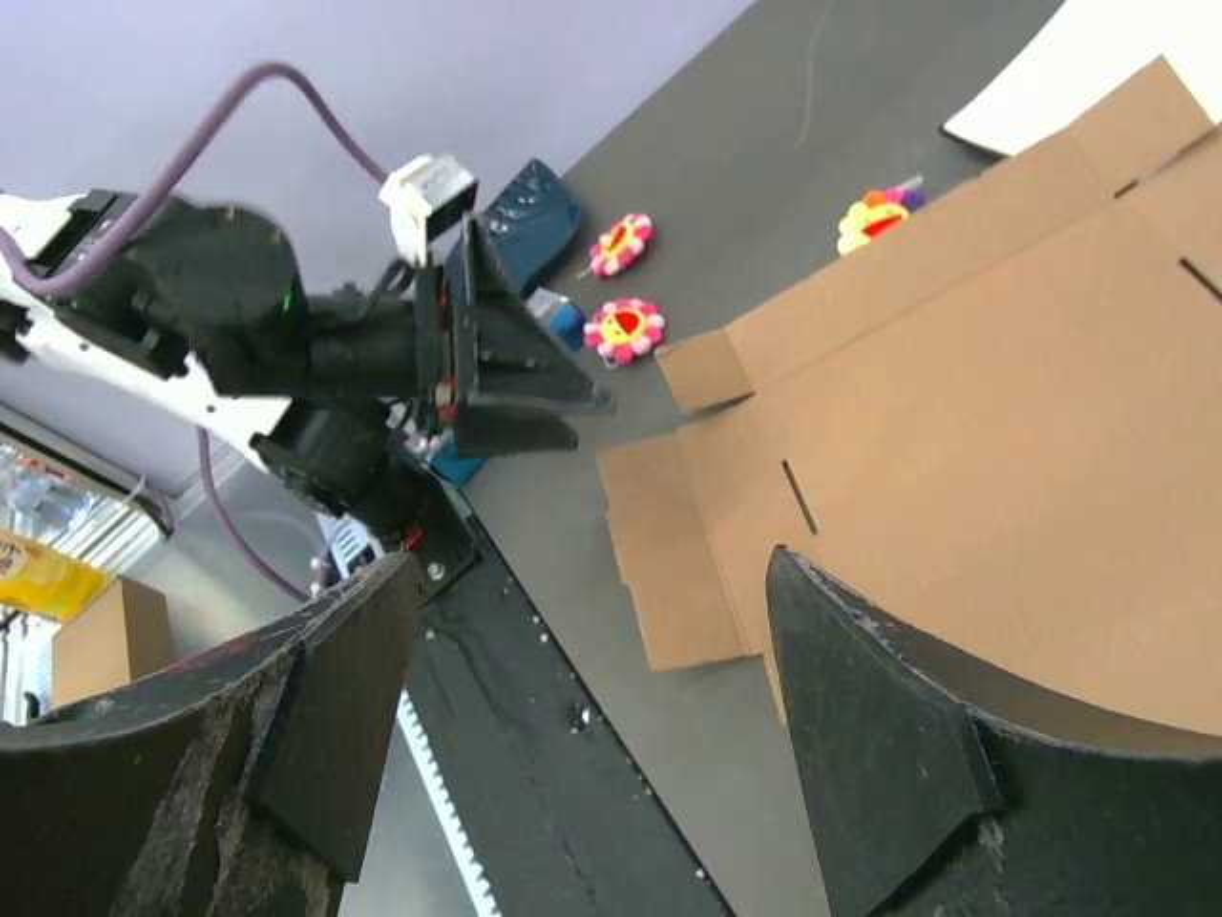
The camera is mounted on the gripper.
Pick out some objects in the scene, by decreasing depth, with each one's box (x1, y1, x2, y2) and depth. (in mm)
1. yellow bottle: [0, 529, 107, 623]; 749 mm
2. colorful flower toy: [588, 212, 653, 277]; 675 mm
3. brown cardboard box: [52, 577, 176, 707]; 663 mm
4. colorful flower toy: [584, 298, 664, 367]; 623 mm
5. colorful flower toy: [836, 176, 926, 256]; 556 mm
6. white paper sheet: [943, 0, 1222, 155]; 546 mm
7. brown cardboard box: [600, 61, 1222, 734]; 454 mm

